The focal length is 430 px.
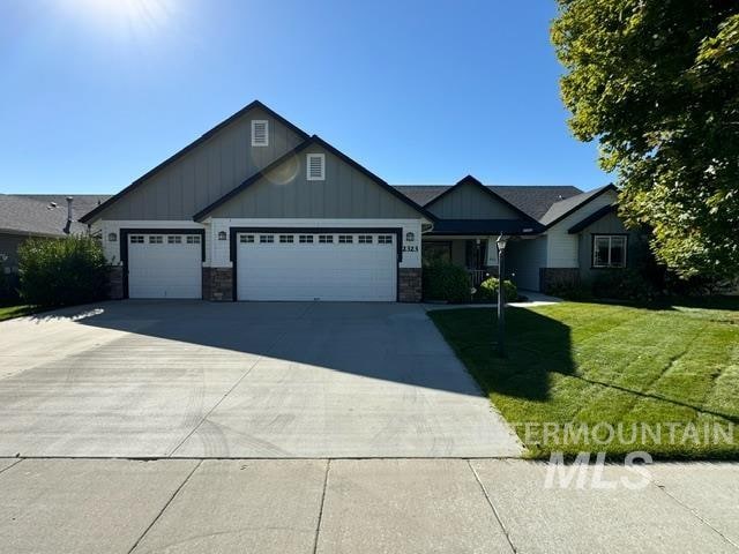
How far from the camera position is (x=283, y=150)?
16984 mm

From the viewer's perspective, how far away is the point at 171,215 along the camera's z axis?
15992mm

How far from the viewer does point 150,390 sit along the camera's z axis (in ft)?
18.1

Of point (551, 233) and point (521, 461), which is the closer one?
point (521, 461)

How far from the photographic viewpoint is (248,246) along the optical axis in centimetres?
1502

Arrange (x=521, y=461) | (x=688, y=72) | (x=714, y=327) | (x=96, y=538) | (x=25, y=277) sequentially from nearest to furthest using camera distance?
(x=96, y=538), (x=521, y=461), (x=688, y=72), (x=714, y=327), (x=25, y=277)

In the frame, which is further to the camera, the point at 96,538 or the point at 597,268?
the point at 597,268

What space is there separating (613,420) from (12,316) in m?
14.6

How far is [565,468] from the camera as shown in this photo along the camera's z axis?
138 inches

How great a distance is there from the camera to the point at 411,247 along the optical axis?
14930 millimetres

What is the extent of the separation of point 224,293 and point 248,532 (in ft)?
42.5

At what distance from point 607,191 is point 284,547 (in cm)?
2093

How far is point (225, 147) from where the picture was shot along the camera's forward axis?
54.8ft

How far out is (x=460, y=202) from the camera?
2145 cm

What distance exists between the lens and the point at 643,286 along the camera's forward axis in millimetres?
17203

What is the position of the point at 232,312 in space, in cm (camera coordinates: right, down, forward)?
(-398, 103, 1241)

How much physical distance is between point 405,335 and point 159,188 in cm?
1203

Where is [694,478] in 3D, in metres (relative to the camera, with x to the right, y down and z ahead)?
(2.55, 1.58, 3.35)

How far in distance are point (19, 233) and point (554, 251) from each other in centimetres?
2306

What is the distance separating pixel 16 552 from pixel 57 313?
1231cm

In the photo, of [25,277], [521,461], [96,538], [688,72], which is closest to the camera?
[96,538]

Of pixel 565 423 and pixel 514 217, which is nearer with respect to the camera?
pixel 565 423

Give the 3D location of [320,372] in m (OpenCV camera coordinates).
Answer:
(-0.73, 1.41, 6.33)
